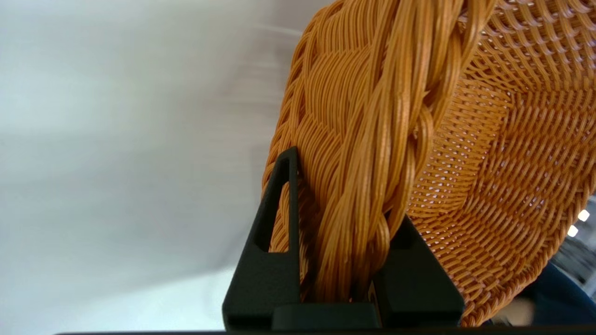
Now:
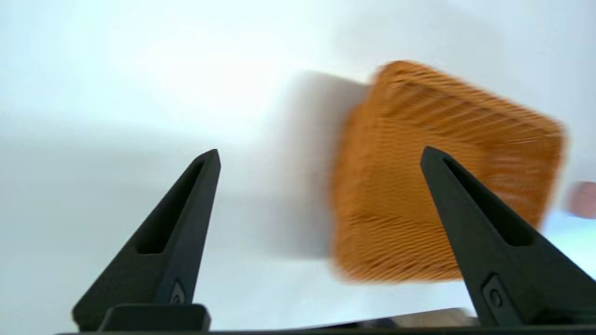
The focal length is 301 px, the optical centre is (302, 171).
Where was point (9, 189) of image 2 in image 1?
out of view
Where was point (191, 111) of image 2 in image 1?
out of view
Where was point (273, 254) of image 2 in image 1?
[152, 267]
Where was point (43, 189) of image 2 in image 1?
out of view
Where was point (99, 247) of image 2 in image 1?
out of view
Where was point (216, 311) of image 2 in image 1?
out of view
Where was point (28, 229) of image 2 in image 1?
out of view
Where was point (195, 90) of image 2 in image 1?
out of view
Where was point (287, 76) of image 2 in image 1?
out of view
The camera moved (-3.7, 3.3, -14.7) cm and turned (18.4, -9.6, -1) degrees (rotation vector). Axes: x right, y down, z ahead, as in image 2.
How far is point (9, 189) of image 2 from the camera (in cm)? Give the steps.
Match in image 1: out of view, so can't triangulate
Depth by eye ≈ 22.9 cm
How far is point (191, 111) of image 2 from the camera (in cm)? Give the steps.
Match in image 1: out of view, so can't triangulate
Depth by eye ≈ 27.0 cm
